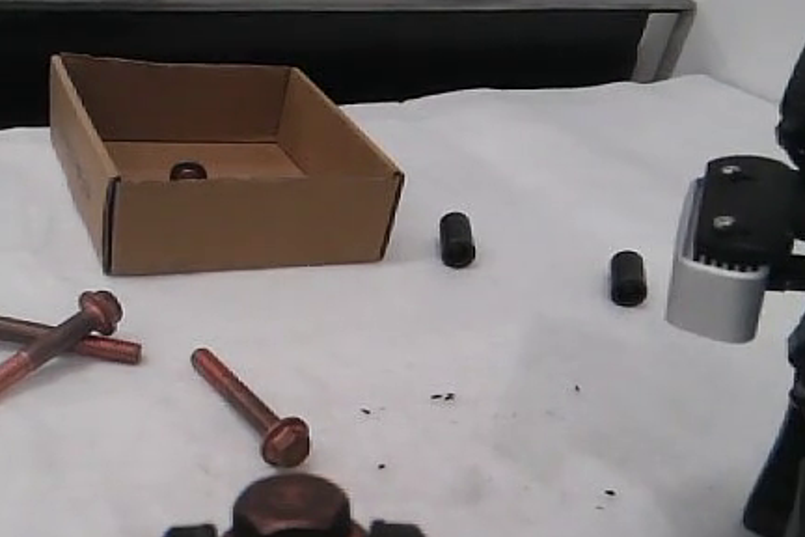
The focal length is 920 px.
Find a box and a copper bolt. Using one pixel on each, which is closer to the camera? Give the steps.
Box: pixel (299, 192), depth ≈ 43.4 cm
Copper bolt: pixel (99, 316), depth ≈ 36.4 cm
Depths: 36.4 < 43.4
Closer to the camera: copper bolt
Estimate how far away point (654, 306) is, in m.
0.485
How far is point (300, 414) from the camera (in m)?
0.363
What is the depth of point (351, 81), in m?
0.714
